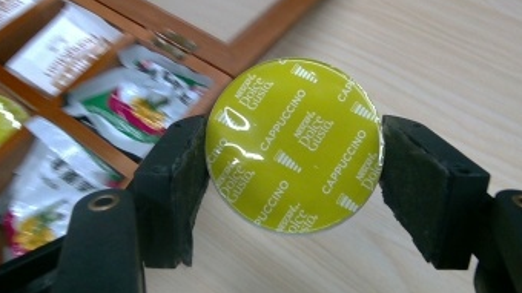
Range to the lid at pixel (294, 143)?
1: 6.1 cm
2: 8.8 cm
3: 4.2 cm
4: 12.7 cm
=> 2
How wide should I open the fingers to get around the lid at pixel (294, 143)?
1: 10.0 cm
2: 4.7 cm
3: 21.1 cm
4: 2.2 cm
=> 2
